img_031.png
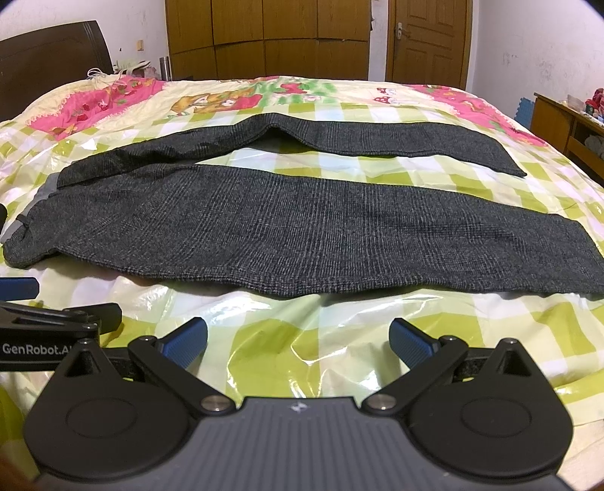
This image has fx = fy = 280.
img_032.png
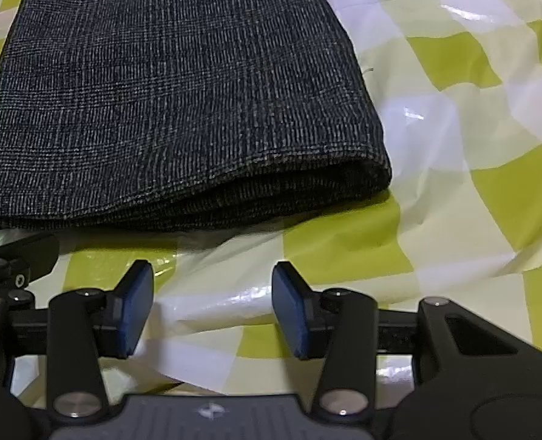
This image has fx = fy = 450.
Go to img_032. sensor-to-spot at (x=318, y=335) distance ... 9.7 centimetres
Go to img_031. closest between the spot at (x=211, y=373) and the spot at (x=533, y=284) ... the spot at (x=211, y=373)
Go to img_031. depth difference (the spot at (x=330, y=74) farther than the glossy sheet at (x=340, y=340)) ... 179.2 centimetres
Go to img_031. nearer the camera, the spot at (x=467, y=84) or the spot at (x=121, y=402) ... the spot at (x=121, y=402)
